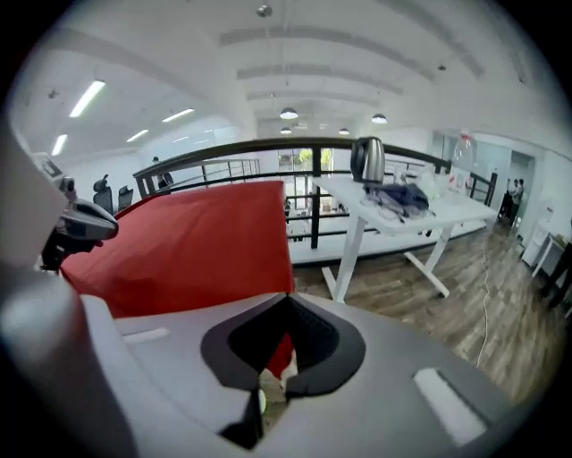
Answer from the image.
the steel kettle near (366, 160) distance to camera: 52 centimetres.
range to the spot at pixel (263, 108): 477 centimetres.
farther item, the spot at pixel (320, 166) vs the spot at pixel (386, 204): The spot at pixel (320, 166).
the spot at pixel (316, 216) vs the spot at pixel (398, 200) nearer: The spot at pixel (398, 200).
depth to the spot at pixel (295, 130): 586 centimetres.
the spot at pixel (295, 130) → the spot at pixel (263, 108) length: 186 centimetres.
